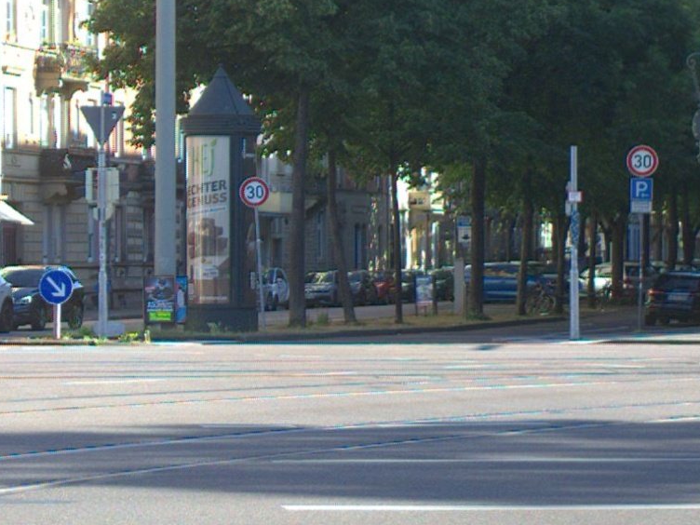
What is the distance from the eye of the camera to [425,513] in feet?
55.3

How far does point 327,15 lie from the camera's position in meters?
67.7

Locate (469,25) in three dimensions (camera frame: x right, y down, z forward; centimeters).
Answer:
(258, -508, 6921)

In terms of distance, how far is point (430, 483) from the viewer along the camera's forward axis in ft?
61.9

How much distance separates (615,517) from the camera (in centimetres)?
1671

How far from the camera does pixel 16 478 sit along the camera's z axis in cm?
1873

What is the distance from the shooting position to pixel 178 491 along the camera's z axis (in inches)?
709

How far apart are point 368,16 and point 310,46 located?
3495 mm

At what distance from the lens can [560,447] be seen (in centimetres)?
2169

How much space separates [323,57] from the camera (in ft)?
222

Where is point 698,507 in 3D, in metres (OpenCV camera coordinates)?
(1.88, 1.32, 17.39)

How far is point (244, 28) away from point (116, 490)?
50956 millimetres

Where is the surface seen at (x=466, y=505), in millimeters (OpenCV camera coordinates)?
(635, 1312, 17385)

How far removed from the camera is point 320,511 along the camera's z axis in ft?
55.1
